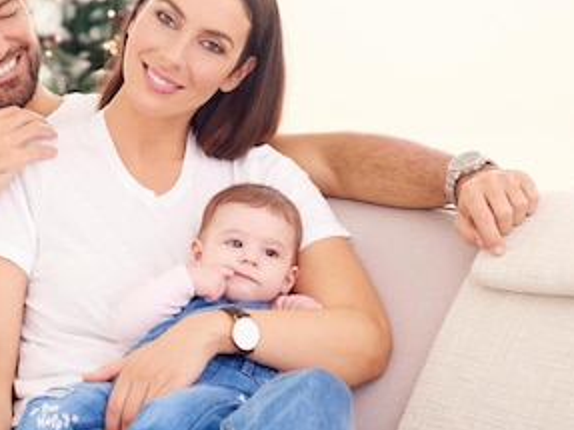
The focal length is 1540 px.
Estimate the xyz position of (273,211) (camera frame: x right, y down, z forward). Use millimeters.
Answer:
(-20, -6, 2196)

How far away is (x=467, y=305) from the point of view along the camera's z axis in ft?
7.17

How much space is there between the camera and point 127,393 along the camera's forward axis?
199 cm

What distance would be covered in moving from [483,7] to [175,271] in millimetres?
5392

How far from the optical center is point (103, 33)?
457 centimetres

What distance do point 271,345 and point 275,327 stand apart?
0.08ft

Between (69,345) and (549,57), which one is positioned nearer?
(69,345)

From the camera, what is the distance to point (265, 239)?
2.19 m

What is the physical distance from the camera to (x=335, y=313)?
215 centimetres

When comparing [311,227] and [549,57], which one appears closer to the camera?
[311,227]

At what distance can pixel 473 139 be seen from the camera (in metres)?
7.41

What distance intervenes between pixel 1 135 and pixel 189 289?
361 millimetres

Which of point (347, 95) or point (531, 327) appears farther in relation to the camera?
point (347, 95)

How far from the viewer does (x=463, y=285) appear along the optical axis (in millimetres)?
2240

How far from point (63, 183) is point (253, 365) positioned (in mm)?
409

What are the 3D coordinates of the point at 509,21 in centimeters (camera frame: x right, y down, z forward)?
(105, -92, 738)

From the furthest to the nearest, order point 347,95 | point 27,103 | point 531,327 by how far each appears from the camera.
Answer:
point 347,95, point 27,103, point 531,327

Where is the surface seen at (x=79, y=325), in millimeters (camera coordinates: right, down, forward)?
(-296, 157, 2190)

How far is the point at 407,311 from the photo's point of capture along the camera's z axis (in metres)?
2.28

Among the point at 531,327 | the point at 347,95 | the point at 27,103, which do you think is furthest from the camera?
the point at 347,95

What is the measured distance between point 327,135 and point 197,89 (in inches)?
12.5

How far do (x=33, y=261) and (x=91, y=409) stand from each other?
0.30 meters

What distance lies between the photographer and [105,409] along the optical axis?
202 centimetres
